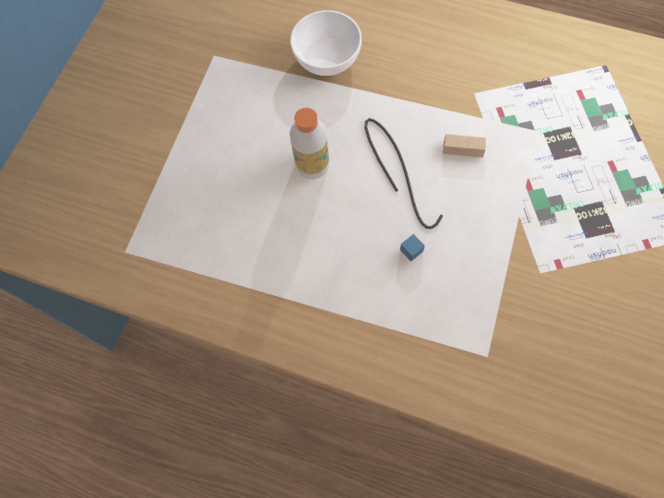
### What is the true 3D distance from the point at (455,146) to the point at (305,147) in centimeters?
22.1

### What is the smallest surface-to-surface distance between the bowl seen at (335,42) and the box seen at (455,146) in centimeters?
17.8

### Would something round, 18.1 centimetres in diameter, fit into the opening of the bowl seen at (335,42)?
no

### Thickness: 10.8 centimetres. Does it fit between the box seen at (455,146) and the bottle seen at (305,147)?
yes

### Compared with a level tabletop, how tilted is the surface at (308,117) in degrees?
0

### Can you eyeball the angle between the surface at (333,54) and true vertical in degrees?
90

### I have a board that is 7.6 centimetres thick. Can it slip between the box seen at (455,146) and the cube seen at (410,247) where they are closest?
yes

